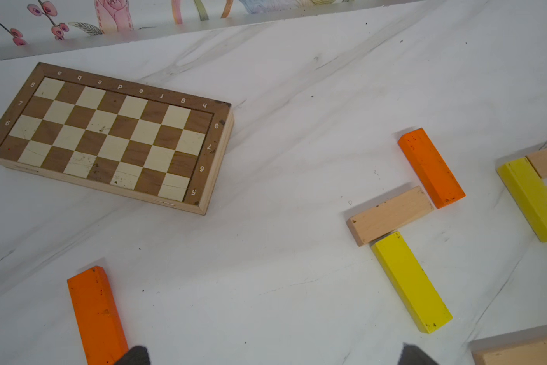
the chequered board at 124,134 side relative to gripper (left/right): left
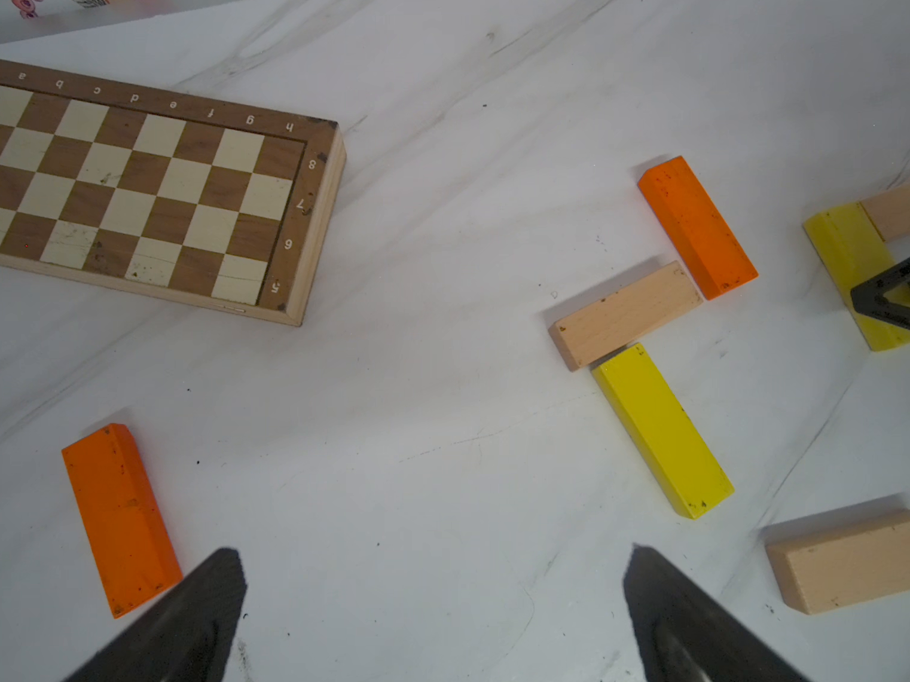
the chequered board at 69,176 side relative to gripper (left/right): left
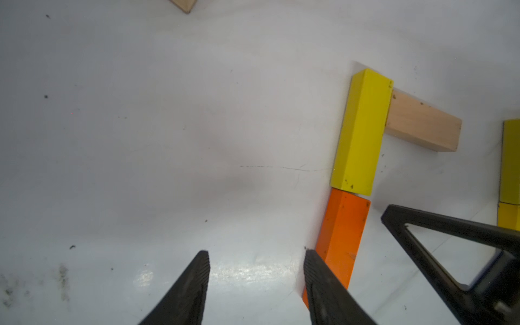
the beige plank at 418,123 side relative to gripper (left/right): right
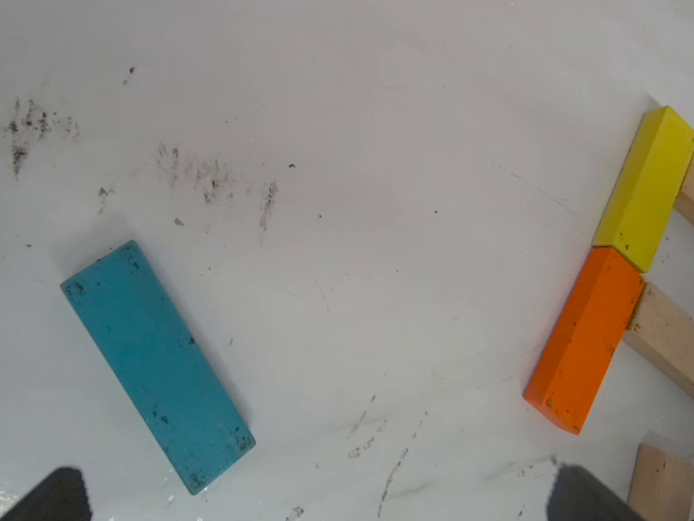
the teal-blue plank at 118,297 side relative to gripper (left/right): left
